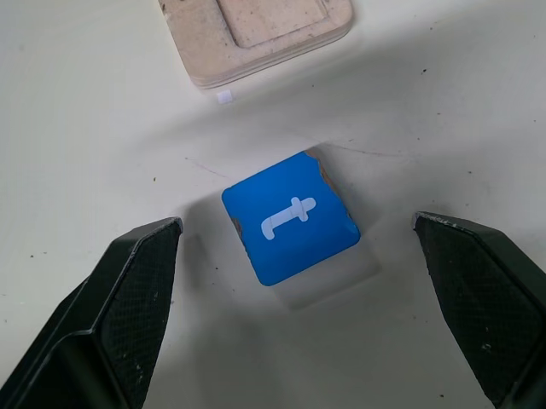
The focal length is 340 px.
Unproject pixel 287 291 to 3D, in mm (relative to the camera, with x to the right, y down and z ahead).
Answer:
(6, 27, 104)

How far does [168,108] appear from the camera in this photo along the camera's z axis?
0.12 meters

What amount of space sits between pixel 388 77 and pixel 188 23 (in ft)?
0.24

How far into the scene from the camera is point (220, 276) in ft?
0.35

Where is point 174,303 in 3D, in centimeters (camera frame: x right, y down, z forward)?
(-2.9, 3.1, 10.5)

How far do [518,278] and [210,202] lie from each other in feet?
0.28

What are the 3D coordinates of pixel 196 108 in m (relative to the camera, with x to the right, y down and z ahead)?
(-0.026, -0.035, 0.121)

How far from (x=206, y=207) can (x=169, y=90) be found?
4.7 cm

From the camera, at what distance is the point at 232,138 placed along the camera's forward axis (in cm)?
11.9

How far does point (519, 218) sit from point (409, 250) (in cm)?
3.8

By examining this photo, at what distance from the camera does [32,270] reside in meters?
0.11

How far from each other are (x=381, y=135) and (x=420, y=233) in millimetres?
39

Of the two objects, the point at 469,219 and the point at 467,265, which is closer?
the point at 467,265

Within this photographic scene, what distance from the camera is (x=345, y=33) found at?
0.12 meters

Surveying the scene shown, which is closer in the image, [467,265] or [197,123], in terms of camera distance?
[467,265]

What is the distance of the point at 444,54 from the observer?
0.12 m

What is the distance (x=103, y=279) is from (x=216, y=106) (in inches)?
3.01

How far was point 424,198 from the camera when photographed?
0.359ft

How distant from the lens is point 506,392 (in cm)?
6.5

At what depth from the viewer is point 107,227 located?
114 mm
